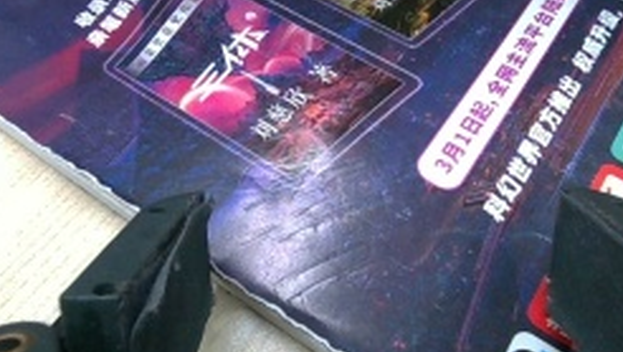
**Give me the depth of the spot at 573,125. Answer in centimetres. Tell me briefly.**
Somewhere near 11 cm.

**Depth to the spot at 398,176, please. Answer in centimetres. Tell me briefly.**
11 cm or so.

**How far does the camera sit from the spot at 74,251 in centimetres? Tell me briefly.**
11 cm from the camera.

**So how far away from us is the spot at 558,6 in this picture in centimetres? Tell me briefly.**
About 13 cm from the camera.

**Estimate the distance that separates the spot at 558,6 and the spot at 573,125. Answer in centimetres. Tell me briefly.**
Around 4 cm, point to point.

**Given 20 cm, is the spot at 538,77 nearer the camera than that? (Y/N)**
Y.

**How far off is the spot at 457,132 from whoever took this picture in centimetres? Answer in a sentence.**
The spot at 457,132 sits about 11 cm away.

